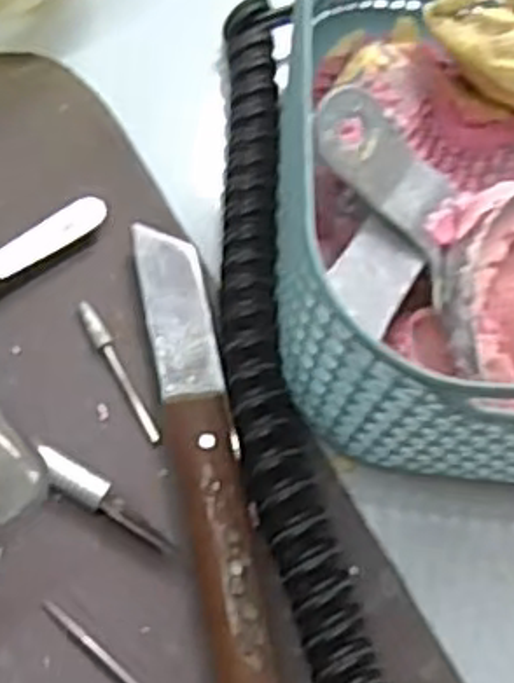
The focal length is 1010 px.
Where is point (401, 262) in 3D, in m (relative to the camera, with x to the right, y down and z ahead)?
(0.036, -0.020, 0.258)

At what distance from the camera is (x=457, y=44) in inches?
10.60

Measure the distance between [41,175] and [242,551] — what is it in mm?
124

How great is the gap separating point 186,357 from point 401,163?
0.074 m

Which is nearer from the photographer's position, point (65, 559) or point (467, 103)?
point (65, 559)

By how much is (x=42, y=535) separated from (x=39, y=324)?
5.7 centimetres

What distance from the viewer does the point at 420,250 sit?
0.861ft

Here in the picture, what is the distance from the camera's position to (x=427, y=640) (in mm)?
255

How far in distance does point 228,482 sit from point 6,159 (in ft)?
0.388

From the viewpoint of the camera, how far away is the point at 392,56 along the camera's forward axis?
0.286 meters

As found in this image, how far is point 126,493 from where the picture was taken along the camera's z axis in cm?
25.7

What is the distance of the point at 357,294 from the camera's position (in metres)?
0.251

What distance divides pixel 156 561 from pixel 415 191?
113 millimetres

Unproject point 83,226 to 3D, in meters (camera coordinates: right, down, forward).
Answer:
(-0.048, -0.032, 0.275)

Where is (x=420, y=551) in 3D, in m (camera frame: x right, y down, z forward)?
(0.041, 0.053, 0.268)

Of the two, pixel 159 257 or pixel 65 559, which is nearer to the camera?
pixel 65 559

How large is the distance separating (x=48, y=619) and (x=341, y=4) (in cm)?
20.3

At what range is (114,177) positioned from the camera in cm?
29.2

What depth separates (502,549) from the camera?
272 mm

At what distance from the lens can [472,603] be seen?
0.265 m
